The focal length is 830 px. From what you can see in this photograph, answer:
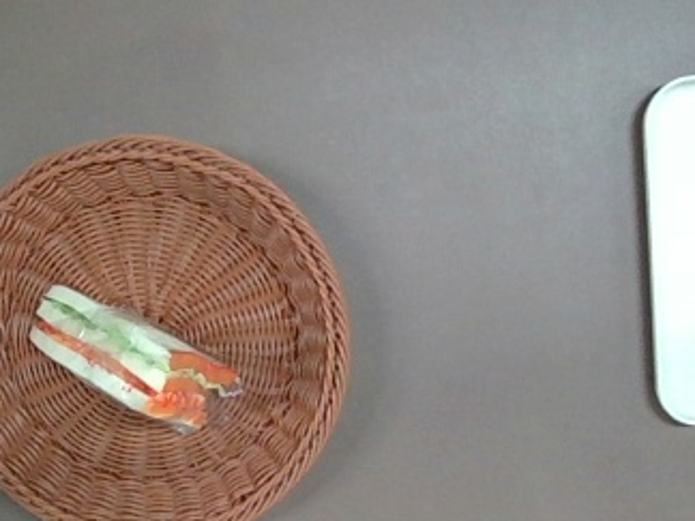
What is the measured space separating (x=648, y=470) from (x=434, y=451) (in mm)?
174

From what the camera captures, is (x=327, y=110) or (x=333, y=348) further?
(x=327, y=110)

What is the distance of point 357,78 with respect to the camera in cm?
64.4

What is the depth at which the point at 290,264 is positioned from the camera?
614 mm

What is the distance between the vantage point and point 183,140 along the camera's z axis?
1.907ft

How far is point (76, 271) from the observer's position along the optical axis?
0.62 m

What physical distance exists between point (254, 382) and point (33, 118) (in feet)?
0.85

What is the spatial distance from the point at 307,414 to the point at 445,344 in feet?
0.41

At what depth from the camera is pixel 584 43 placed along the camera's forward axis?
65.9 centimetres

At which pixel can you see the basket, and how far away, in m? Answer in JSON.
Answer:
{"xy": [142, 251], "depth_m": 0.620}

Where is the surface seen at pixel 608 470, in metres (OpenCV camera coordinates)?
(0.208, 0.169, 0.667)

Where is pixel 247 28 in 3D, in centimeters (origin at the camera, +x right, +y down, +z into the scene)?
(-7.5, -16.9, 63.6)

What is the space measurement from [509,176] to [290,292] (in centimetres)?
18.8

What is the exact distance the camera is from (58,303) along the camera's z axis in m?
0.58

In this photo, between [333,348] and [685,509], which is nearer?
[333,348]

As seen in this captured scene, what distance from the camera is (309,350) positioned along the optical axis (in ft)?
2.02

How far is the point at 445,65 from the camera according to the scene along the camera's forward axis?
650mm
